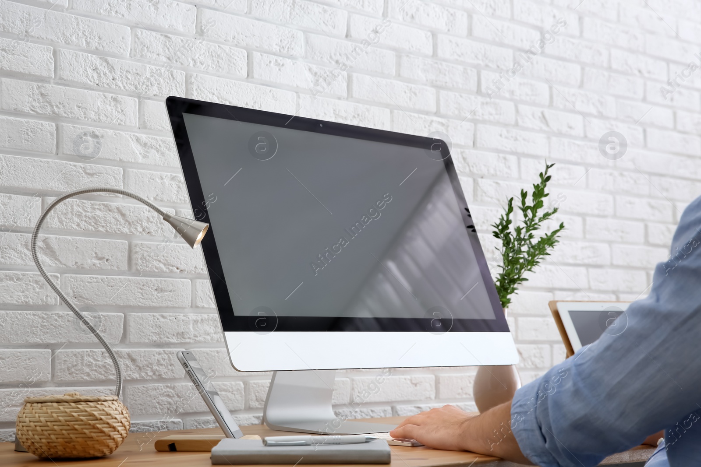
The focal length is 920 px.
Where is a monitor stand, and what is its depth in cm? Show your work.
Location: (309, 405)
Edge pixels: (268, 391), (393, 428)
Span in pixels = sqrt((393 - 268)**2 + (428 - 391)**2) = 130 px
Physical span ~ 22.1 cm
Depth = focal length * physical span / span in pixels = 920 * 22.1 / 130 = 156.4 cm
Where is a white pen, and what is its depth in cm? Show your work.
Location: (316, 439)
Edge pixels: (263, 440), (377, 437)
Span in pixels = sqrt((377 - 263)**2 + (440 - 437)**2) = 114 px
Physical span ~ 15.4 cm
Depth = focal length * physical span / span in pixels = 920 * 15.4 / 114 = 124.3 cm
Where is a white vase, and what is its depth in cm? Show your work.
Location: (495, 385)
Edge pixels: (478, 409), (506, 311)
Span in pixels = sqrt((506 - 478)**2 + (409 - 311)**2) = 102 px
Physical span ~ 17.6 cm
Depth = focal length * physical span / span in pixels = 920 * 17.6 / 102 = 158.7 cm
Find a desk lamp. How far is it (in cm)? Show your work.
Location: (76, 409)
Edge pixels: (61, 456), (136, 195)
Span in pixels = sqrt((136 - 61)**2 + (456 - 195)**2) = 272 px
Physical span ~ 37.4 cm
Depth = focal length * physical span / span in pixels = 920 * 37.4 / 272 = 126.5 cm
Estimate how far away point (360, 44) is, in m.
2.002
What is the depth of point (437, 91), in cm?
209.1
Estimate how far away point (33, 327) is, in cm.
161.6
